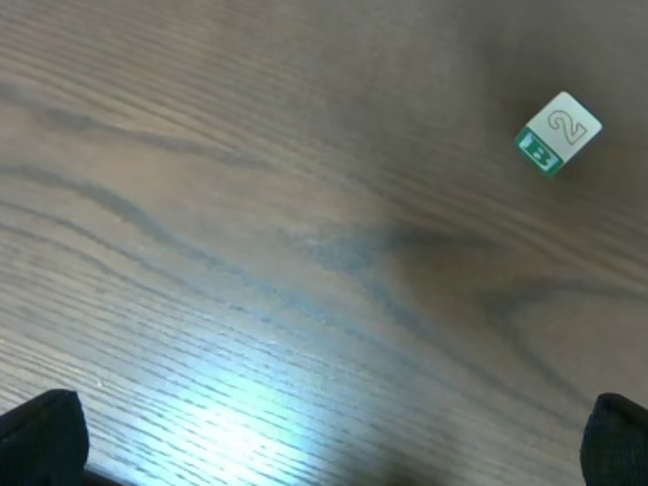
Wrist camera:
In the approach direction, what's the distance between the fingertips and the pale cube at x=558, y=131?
About 0.218 m
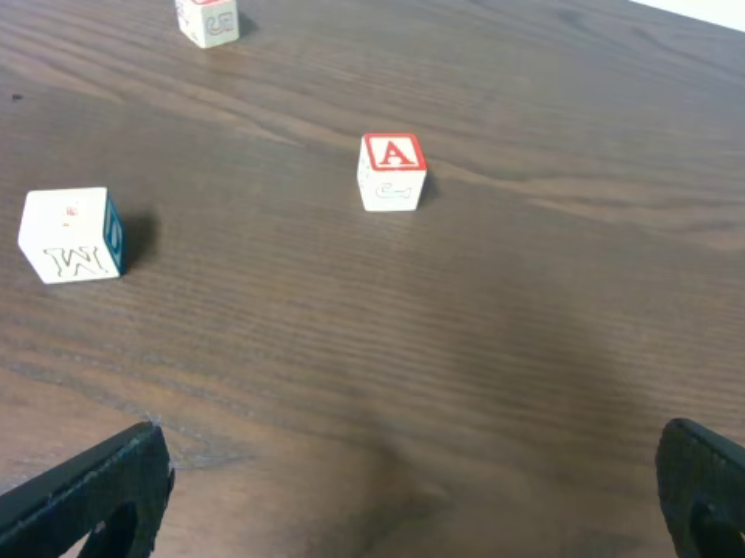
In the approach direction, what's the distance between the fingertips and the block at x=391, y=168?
About 0.184 m
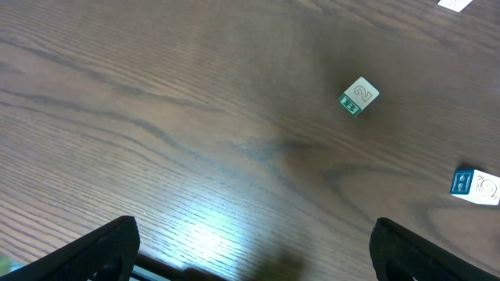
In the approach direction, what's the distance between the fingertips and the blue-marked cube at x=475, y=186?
About 0.150 m
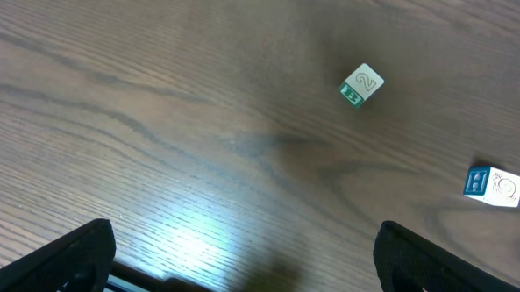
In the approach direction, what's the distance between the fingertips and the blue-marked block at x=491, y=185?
About 0.151 m
